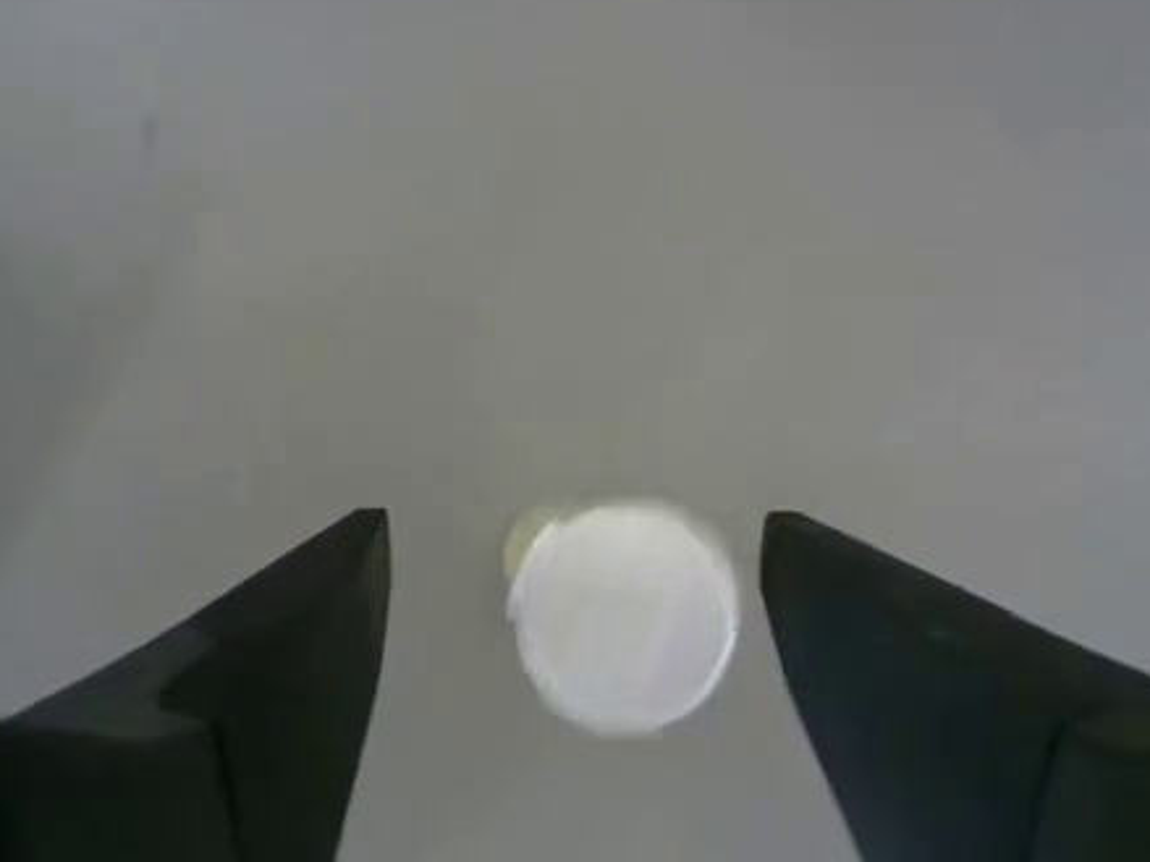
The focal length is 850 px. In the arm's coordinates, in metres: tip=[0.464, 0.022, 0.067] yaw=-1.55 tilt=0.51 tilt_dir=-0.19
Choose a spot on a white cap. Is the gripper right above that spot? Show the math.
White cap: at (622, 614)
Going straight down, the gripper lands at: (580, 547)
Error right in the image: about 0.004 m
Error up in the image: about -0.008 m
Image right, in the arm's axes = (cos(yaw), sin(yaw)) = (cos(-1.55), sin(-1.55)) = (0.021, -1.000)
Image up, in the arm's axes = (-sin(yaw), cos(yaw)) = (1.000, 0.021)
Move = error right * image right + error up * image up = 0.004 * (0.021, -1.000) + (-0.008) * (1.000, 0.021) = (-0.008, -0.004) m
Target = tip + move = (0.464, 0.022) + (-0.008, -0.004) = (0.456, 0.018) m
Distance to move = sqrt((-0.008)^2 + (-0.004)^2) = 0.009 m
Lined up (within 0.02 m)? 0.009 < 0.02, so yes
